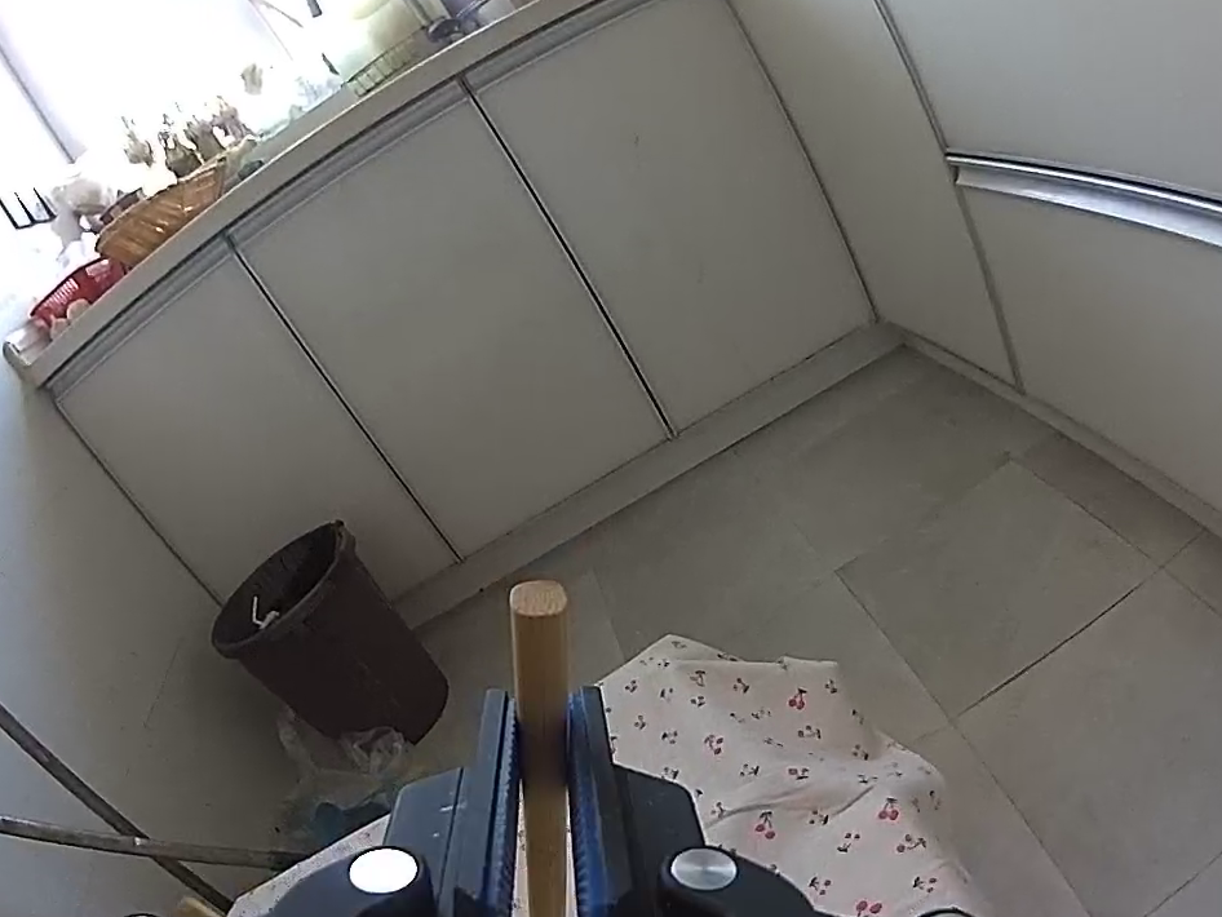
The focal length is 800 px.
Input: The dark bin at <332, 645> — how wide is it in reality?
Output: 21.1 cm
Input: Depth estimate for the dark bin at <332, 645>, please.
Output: 103.9 cm
